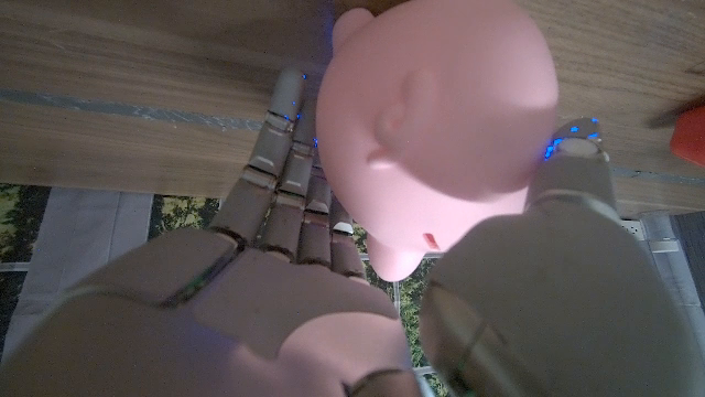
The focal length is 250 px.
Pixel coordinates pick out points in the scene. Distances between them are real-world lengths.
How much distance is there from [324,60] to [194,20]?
60mm

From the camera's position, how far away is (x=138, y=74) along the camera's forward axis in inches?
5.44

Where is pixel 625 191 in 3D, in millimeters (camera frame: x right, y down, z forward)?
(290, -16, 266)

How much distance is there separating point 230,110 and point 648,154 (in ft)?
1.073

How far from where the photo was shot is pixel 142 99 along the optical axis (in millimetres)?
155

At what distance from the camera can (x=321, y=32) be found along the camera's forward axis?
11.6 centimetres

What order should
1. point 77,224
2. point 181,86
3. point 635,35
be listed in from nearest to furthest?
point 635,35 → point 181,86 → point 77,224

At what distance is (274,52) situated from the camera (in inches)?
4.92

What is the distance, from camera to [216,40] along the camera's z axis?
120 mm

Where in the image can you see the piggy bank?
[452, 110]

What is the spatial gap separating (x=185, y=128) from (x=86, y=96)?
5.2cm

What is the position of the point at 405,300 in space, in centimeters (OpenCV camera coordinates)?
(10.0, 17.5, 50.1)

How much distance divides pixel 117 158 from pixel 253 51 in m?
0.187

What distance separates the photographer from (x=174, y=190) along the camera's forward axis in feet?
0.910

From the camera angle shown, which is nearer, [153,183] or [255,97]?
[255,97]

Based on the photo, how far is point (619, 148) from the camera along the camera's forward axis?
0.645ft

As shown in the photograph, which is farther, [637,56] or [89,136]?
[89,136]

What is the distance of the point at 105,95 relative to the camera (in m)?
0.152
